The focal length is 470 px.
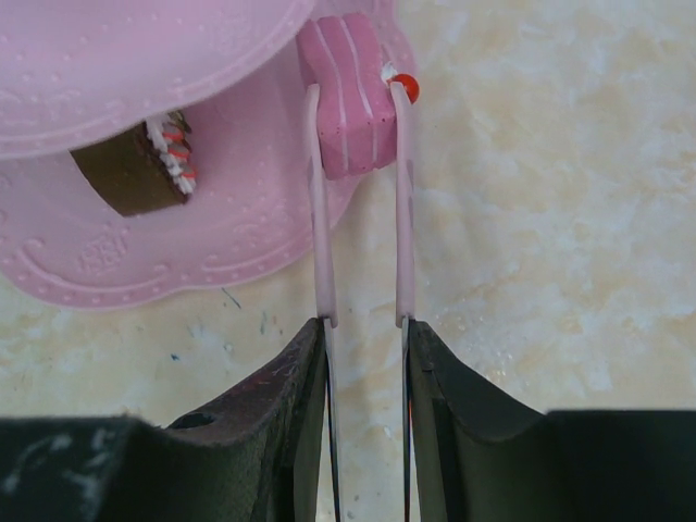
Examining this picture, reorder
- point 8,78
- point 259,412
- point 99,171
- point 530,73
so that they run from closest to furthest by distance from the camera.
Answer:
point 259,412, point 8,78, point 99,171, point 530,73

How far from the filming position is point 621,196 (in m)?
0.238

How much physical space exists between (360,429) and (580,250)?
0.141 metres

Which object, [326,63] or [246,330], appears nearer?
[326,63]

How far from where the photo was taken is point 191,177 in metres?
0.235

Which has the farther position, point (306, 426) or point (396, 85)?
point (396, 85)

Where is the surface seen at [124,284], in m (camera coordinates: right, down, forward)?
(-0.108, 0.011, 0.236)

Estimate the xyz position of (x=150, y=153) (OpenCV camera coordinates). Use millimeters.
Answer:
(-85, -46, 210)

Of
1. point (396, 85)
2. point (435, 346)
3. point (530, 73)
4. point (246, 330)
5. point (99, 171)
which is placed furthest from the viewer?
point (530, 73)

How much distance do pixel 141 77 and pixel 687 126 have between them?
0.888 ft

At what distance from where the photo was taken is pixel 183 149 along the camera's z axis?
0.225 m

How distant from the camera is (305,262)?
23.7cm

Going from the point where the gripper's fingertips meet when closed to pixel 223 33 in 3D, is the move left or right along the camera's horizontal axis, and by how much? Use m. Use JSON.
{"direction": "left", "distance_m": 0.044}

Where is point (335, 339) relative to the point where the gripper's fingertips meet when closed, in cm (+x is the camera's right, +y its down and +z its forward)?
(-1.4, 1.6, 7.9)

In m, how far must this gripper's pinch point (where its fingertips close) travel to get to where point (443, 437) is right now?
0.081

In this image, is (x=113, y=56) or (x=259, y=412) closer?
(x=259, y=412)

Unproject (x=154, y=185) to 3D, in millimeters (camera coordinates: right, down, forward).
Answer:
(-89, -35, 225)

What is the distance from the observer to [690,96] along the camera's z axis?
0.250 metres

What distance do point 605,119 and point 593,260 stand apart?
3.23 inches

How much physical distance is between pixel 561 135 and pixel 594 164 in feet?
0.077

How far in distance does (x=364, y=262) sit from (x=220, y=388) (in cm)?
9.1

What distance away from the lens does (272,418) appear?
0.074 m

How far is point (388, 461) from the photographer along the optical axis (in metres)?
0.214

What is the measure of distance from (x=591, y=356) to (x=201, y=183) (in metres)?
0.211

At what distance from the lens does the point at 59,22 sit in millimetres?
141

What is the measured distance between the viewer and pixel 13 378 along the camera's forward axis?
23.1 centimetres

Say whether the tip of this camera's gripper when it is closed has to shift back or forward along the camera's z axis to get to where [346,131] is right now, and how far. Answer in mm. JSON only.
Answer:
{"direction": "forward", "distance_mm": 24}
